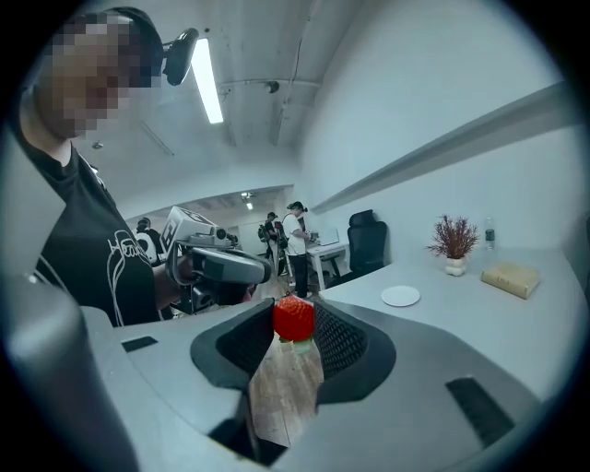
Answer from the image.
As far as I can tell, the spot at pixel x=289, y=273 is 3.39m from the camera.
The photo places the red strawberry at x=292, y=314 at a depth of 0.09m.
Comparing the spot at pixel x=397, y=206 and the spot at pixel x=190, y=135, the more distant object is the spot at pixel x=190, y=135.
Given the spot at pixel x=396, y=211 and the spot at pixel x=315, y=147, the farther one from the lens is the spot at pixel x=315, y=147.
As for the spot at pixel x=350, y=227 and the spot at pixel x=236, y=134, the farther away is the spot at pixel x=236, y=134.
